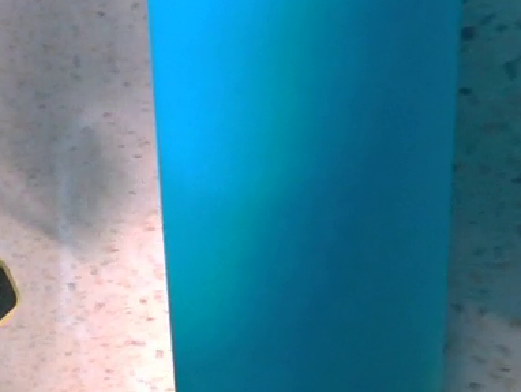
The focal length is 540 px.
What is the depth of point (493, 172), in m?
0.114
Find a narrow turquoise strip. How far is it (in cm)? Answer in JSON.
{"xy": [304, 34], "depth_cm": 5.6}
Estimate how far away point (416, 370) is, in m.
0.066
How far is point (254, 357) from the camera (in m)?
0.063
